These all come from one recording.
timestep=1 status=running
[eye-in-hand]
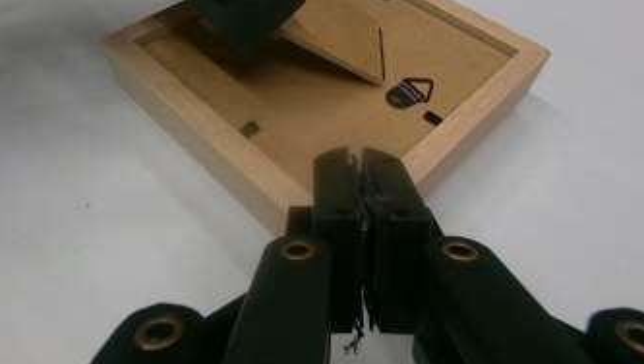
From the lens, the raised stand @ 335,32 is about 5.6 inches away.
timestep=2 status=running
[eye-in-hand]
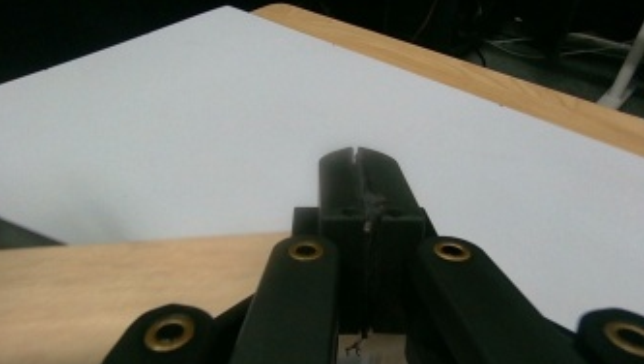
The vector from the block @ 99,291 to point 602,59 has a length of 80.9 inches.
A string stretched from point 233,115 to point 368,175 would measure 11.8 inches.
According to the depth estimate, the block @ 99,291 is 4.0 inches from the camera.
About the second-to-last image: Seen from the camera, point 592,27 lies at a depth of 8.6 inches.
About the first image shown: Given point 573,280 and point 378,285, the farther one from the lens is point 573,280.
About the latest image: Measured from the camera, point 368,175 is 3.7 inches away.
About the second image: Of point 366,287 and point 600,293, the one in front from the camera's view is point 366,287.
